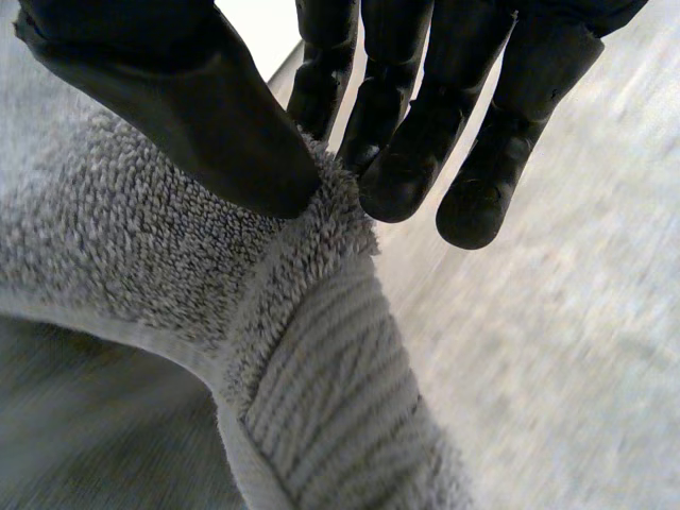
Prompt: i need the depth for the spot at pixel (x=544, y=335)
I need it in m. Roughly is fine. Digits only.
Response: 0.60

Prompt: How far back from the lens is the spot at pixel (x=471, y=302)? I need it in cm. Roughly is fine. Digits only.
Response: 65

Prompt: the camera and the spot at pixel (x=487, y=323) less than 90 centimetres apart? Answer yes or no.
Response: yes

